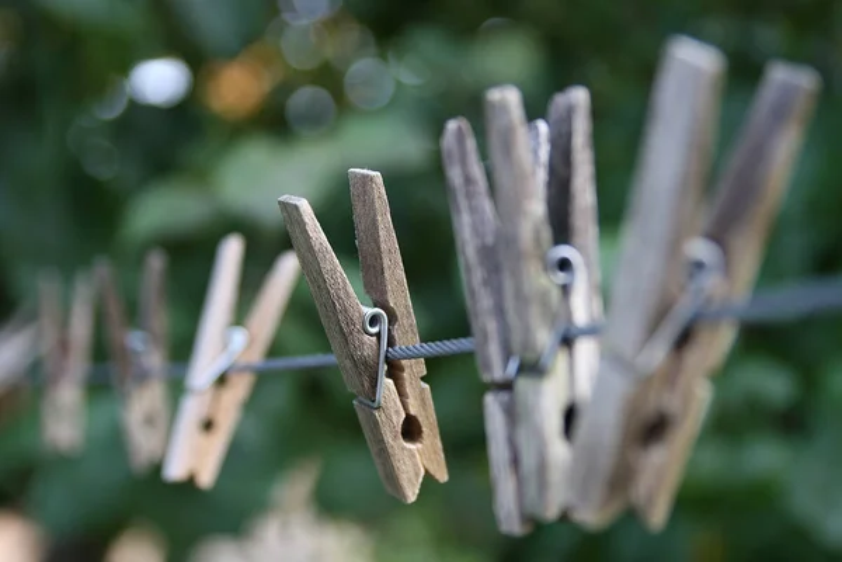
From one end to the other, the clothespin clamping the wire seen at (x=681, y=278) is roughly 7 centimetres.
The depth at the clothespin clamping the wire seen at (x=681, y=278) is 22 centimetres.
